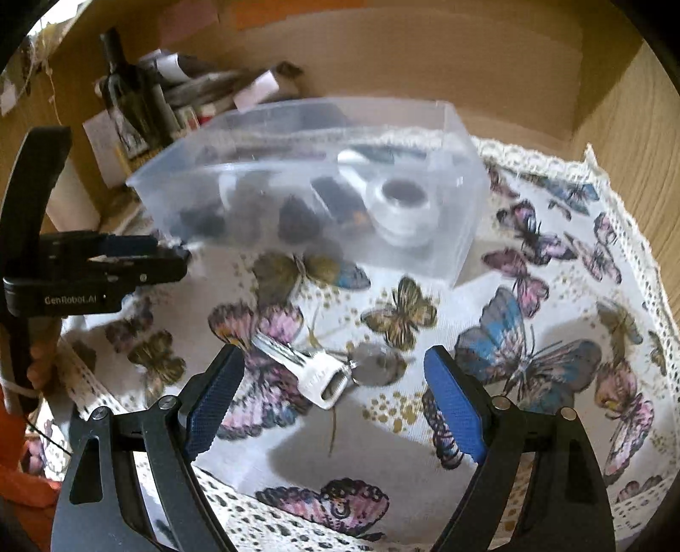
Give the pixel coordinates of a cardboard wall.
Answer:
[382,55]

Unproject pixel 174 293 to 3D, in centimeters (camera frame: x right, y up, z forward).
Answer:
(-11.9, -0.9, 17.1)

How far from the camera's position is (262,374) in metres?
0.128

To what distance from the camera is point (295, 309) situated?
0.151 m

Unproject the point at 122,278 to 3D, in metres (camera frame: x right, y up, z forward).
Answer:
(-0.121, 0.002, 0.114)

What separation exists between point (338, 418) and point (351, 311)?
6.0cm

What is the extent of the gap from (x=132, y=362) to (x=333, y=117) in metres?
0.293

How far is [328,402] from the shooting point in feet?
0.375

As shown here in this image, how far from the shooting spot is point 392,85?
0.287 meters

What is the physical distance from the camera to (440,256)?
0.140 meters

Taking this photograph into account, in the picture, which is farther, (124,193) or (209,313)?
(124,193)

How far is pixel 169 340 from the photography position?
14.5 cm

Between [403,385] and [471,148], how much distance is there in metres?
0.130

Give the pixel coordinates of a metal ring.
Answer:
(350, 364)

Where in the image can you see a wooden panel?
[629,140]

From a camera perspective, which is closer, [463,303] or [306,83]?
[463,303]

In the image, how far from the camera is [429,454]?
9.2 cm

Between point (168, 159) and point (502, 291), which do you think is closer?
point (502, 291)

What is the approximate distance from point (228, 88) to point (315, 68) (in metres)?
0.130

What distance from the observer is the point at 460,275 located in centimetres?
15.4
